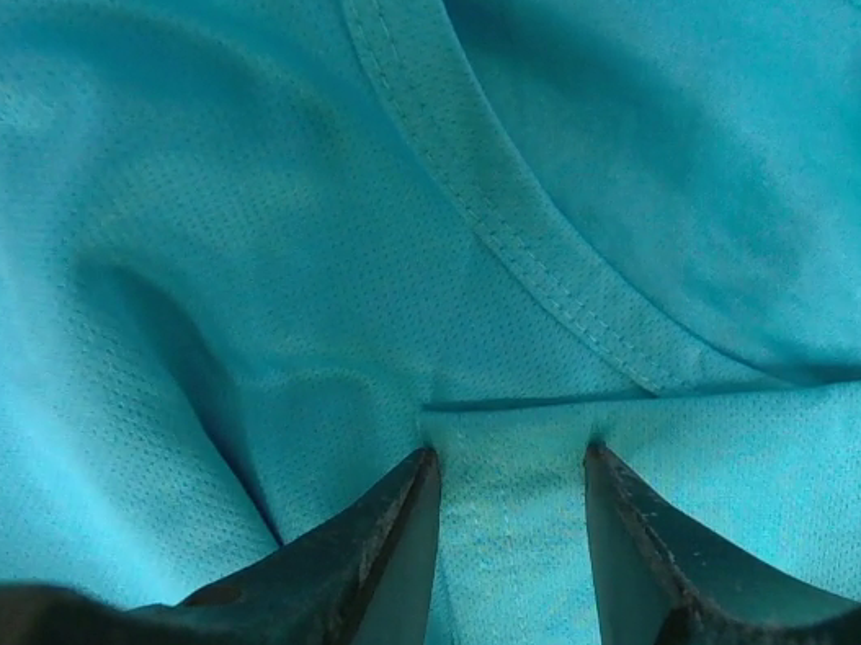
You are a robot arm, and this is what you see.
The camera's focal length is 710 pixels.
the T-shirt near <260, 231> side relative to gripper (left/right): left
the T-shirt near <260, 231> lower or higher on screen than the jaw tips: higher
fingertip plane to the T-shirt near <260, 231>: 2 centimetres
